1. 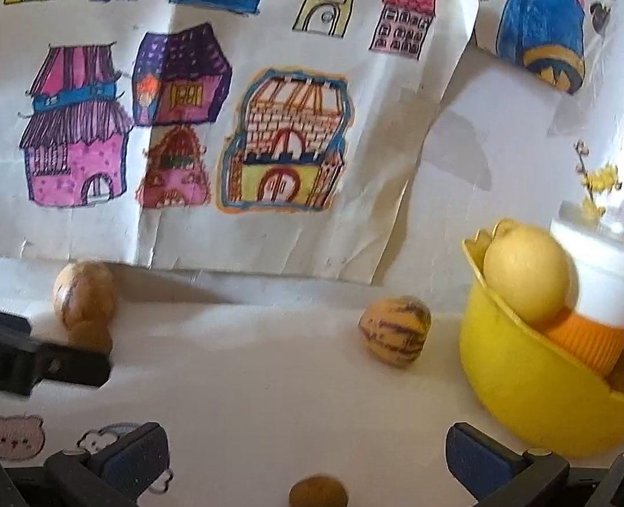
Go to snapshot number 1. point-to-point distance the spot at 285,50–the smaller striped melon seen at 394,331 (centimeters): 19.8
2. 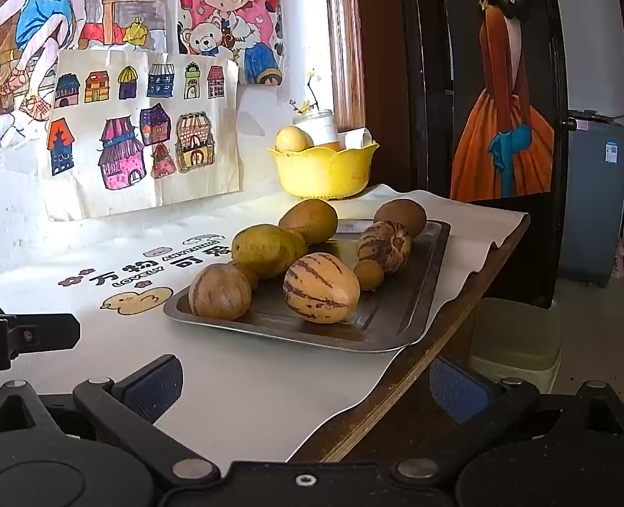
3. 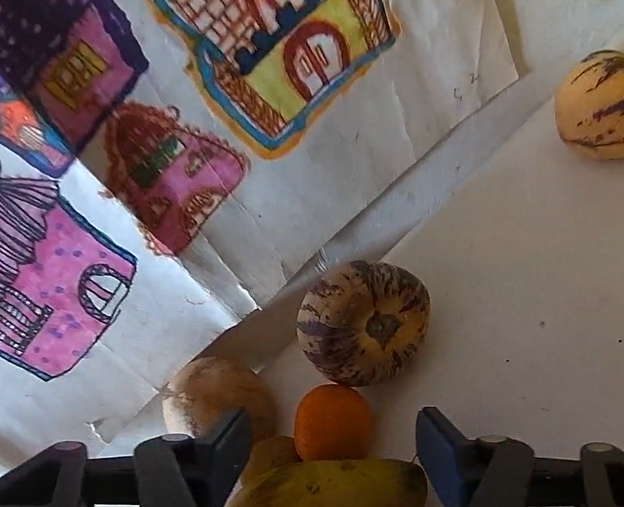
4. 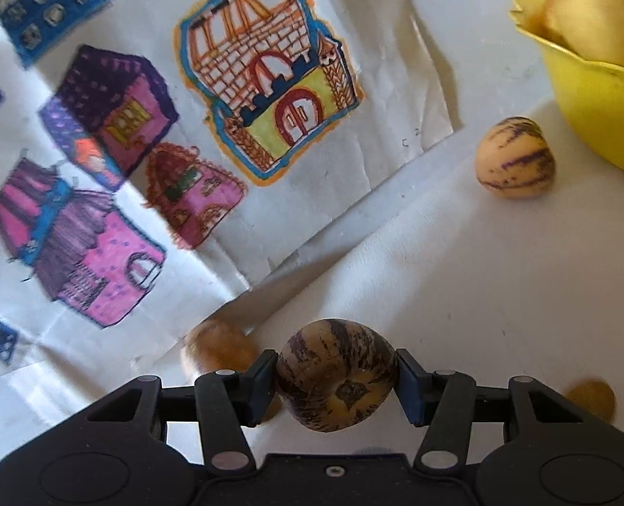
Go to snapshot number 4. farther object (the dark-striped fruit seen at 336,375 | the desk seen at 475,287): desk
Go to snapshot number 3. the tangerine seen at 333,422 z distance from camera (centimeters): 16.3
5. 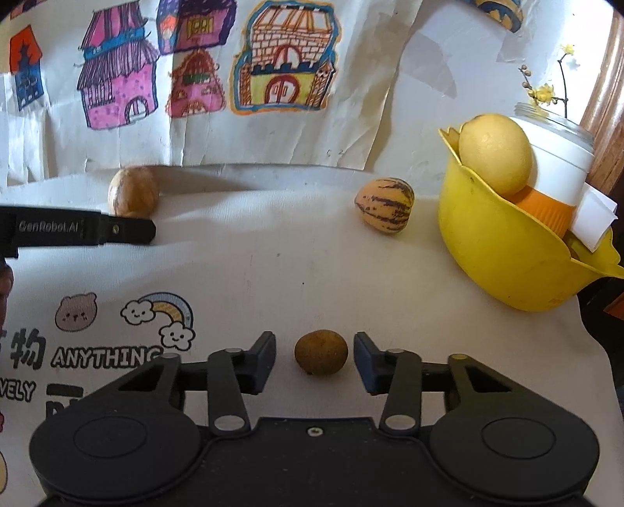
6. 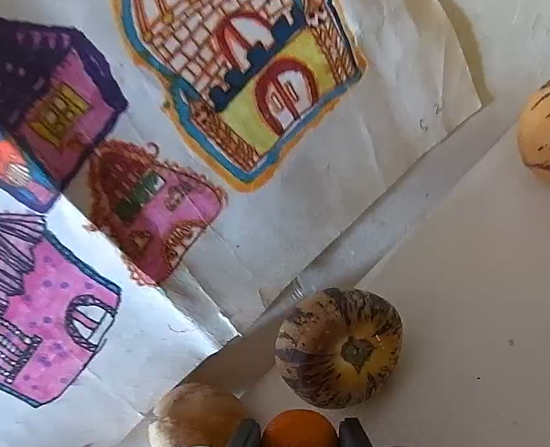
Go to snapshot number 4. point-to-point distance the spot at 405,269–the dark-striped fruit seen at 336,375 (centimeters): 11.3
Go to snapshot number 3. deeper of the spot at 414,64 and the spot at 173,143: spot at 414,64
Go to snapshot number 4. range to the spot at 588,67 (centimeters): 11.4
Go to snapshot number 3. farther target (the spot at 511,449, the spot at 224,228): spot at 224,228
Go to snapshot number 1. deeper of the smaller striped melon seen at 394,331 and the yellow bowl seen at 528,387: smaller striped melon
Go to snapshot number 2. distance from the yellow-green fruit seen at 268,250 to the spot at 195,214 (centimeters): 35.4
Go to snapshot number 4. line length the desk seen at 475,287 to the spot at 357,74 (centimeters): 13.4
